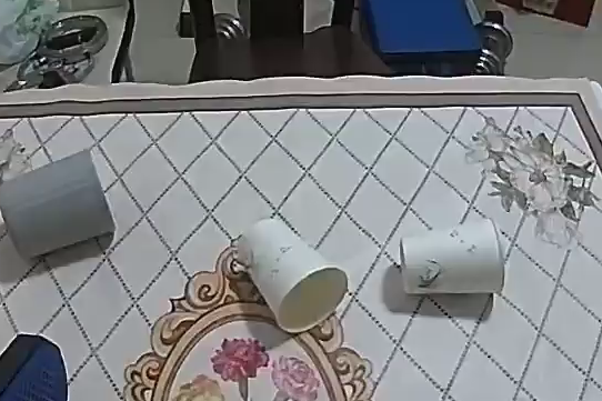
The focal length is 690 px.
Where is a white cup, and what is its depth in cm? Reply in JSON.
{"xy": [301, 286], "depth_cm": 55.5}
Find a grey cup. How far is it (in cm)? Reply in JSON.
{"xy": [54, 206], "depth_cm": 58.7}
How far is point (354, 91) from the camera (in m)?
0.828
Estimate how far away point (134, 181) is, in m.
0.703
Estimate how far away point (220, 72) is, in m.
1.395
